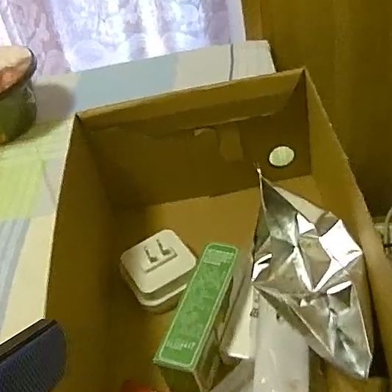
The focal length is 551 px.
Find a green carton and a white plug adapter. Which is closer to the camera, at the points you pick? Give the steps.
Green carton: at (197, 315), depth ≈ 39.3 cm
White plug adapter: at (154, 266), depth ≈ 46.2 cm
Compare the depths: 39.3 < 46.2
Closer: green carton
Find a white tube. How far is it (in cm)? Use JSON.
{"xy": [280, 366], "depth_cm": 36.7}
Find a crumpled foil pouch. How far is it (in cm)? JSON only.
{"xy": [310, 272], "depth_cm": 36.9}
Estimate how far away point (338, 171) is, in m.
0.41
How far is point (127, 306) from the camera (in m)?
0.47
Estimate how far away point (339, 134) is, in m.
0.89
